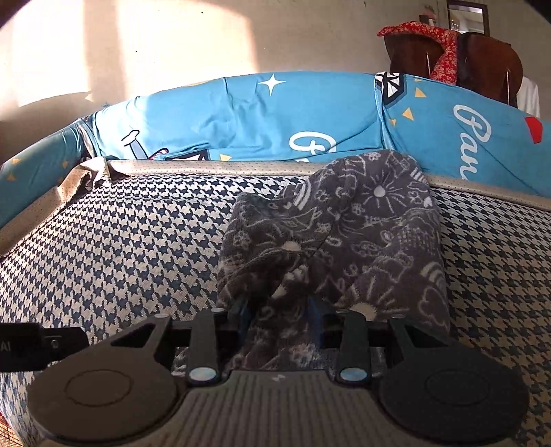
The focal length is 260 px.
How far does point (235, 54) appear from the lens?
77.8 centimetres

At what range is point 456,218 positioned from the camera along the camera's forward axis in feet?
0.912

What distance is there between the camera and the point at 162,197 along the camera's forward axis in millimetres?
385

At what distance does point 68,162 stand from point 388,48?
1.540m

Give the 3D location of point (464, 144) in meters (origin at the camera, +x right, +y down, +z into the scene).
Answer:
(0.315, -0.158, 0.327)

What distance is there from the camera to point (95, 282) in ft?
0.812

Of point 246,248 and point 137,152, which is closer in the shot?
point 246,248

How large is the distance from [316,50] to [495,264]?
45.90 inches

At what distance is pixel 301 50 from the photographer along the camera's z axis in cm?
91.1

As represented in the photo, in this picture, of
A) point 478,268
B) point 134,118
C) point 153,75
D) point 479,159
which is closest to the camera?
point 478,268

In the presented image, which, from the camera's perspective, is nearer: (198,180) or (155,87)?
(198,180)

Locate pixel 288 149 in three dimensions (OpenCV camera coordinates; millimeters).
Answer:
(18, -148, 409)

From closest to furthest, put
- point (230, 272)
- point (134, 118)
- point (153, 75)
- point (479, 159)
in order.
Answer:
point (230, 272) → point (479, 159) → point (134, 118) → point (153, 75)

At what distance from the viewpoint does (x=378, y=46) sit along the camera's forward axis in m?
1.096

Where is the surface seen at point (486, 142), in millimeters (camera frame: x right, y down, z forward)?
(361, -165, 309)

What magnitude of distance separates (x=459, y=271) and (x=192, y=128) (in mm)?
480

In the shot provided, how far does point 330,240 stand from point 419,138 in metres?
0.290

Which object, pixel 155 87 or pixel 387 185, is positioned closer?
pixel 387 185

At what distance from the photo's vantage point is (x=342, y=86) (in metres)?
0.354

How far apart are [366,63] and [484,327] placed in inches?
57.27

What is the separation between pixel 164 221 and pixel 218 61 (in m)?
0.759

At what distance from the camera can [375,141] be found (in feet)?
1.205

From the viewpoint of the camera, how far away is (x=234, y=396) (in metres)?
0.049
